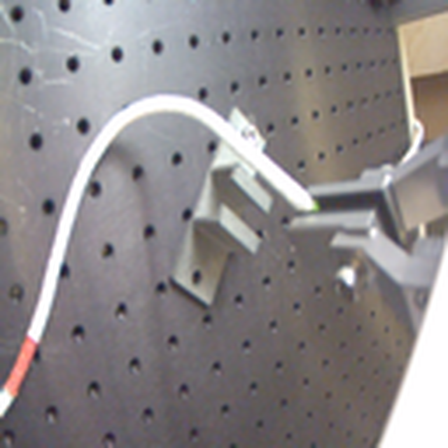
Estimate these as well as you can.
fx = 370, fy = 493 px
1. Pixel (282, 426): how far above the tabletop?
0.0 cm
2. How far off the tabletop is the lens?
18.1 cm
